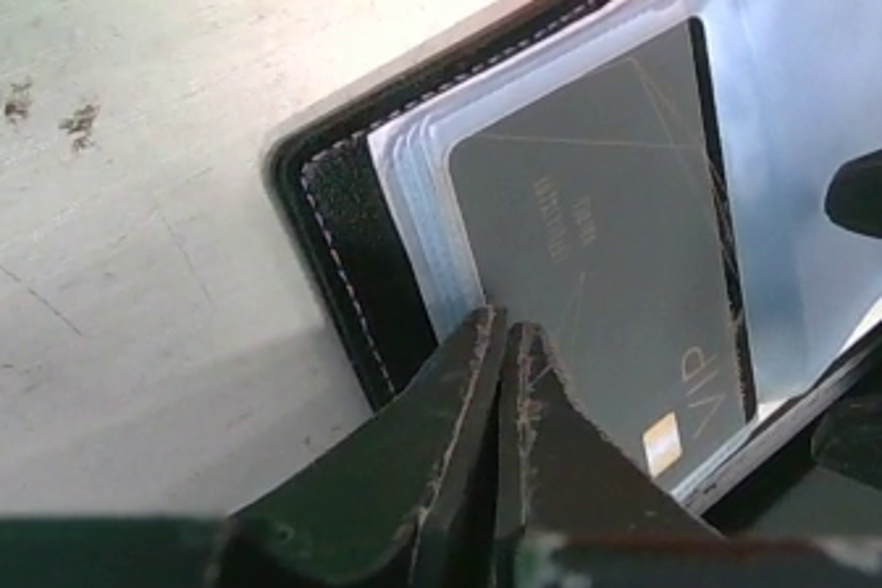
- Quick one: is the grey credit card at (x=594, y=190) leftward of the tool tip? Yes or no?
- No
